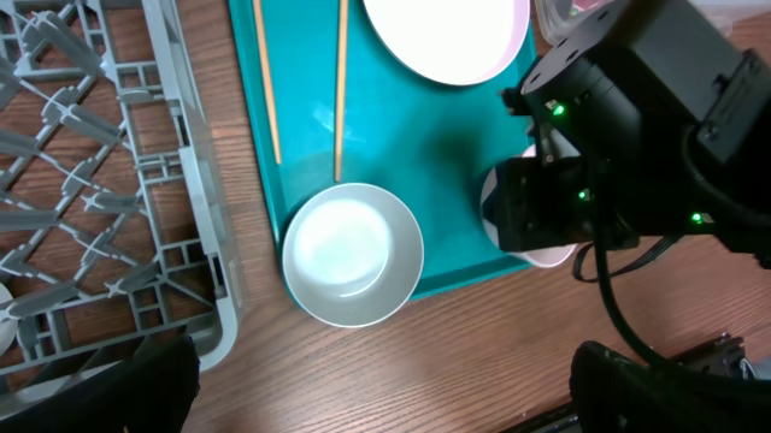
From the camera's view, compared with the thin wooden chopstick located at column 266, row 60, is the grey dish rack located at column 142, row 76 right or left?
left
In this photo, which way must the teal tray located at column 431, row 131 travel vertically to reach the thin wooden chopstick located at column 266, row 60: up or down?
up
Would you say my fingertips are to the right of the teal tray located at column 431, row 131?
no
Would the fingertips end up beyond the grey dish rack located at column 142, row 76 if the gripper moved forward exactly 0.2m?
no
